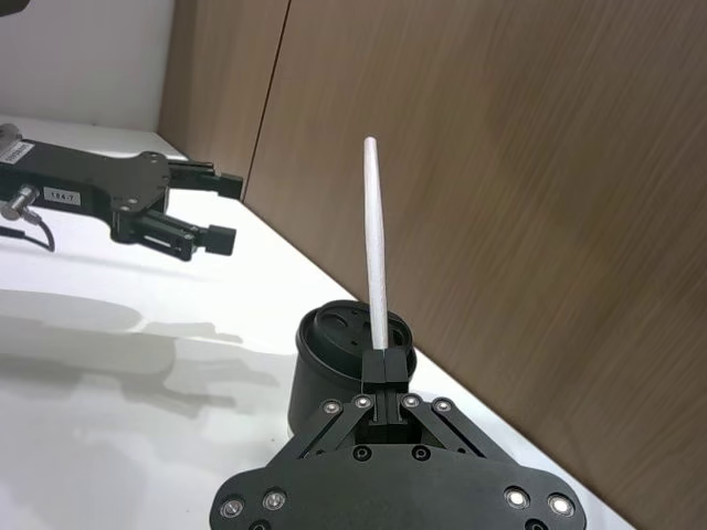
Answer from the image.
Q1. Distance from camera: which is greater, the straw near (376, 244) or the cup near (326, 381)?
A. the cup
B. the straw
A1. A. the cup

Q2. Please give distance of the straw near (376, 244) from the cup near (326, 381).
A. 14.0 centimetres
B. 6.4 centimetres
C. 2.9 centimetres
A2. A. 14.0 centimetres

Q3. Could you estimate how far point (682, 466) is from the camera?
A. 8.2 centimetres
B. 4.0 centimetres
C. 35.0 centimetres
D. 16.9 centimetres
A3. C. 35.0 centimetres

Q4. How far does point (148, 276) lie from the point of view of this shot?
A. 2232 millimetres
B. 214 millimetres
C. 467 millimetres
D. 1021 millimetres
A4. C. 467 millimetres

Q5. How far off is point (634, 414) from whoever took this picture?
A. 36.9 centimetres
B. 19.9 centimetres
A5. A. 36.9 centimetres

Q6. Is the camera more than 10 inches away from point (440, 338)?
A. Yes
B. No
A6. A. Yes

